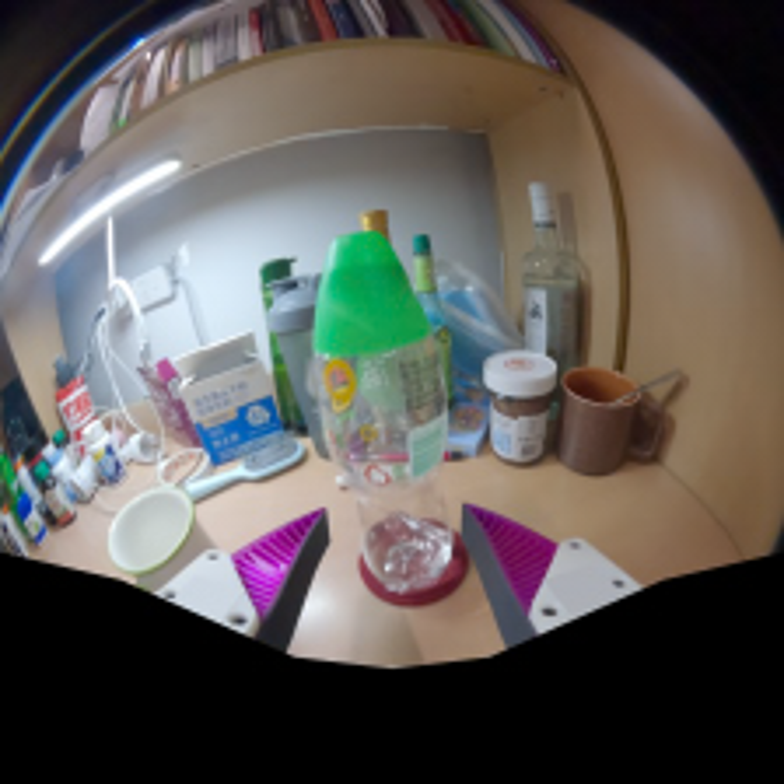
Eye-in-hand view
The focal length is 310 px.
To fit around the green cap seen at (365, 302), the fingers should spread 4.1cm.
